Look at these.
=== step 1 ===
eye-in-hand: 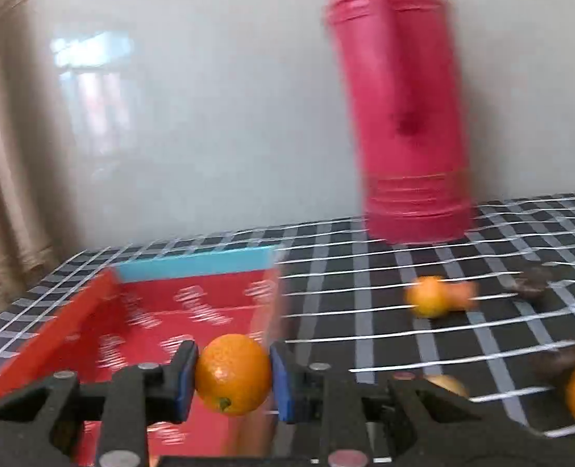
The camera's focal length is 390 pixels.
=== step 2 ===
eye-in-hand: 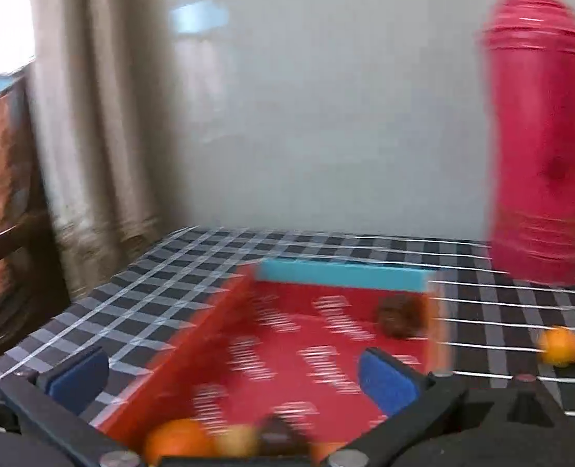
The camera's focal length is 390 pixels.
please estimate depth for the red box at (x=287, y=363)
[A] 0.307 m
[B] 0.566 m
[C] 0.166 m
[A] 0.307 m
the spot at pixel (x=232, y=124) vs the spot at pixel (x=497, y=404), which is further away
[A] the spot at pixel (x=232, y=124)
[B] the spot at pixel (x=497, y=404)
[A] the spot at pixel (x=232, y=124)
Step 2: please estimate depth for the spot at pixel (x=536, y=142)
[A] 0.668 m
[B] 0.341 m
[B] 0.341 m
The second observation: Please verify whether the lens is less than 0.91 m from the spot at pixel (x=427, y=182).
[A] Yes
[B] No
[A] Yes
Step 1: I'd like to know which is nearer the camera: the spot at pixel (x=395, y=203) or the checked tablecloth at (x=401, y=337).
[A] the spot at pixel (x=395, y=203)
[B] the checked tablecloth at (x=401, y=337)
[B] the checked tablecloth at (x=401, y=337)
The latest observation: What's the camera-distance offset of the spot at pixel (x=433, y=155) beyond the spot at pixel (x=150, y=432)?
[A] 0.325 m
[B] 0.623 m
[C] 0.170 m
[A] 0.325 m
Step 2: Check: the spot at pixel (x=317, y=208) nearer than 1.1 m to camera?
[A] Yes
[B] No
[A] Yes
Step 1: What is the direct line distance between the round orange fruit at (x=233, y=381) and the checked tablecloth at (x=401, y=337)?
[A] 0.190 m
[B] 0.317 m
[A] 0.190 m
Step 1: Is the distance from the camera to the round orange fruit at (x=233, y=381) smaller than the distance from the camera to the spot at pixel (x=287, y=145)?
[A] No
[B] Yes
[B] Yes
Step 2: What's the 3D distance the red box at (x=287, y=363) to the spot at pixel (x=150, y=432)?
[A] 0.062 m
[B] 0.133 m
[B] 0.133 m
